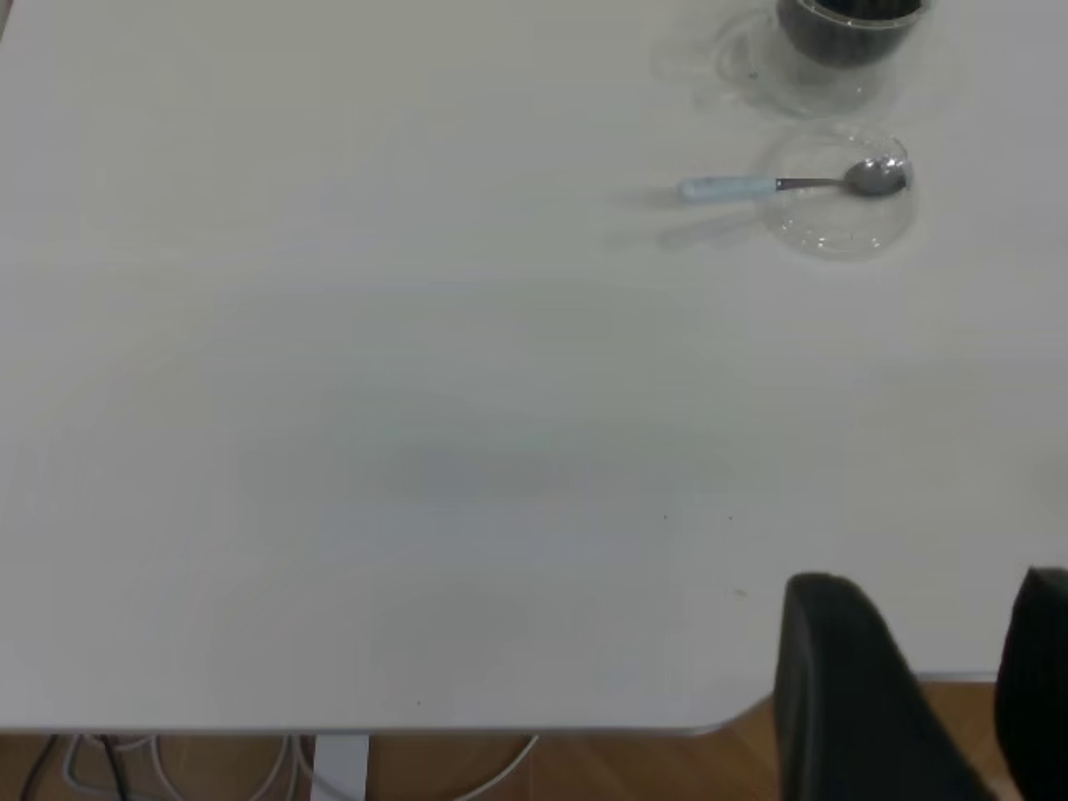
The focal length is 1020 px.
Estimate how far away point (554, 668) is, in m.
0.455
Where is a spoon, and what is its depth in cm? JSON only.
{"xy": [876, 176], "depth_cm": 56.7}
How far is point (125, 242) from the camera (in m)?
0.543
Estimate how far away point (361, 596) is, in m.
0.467
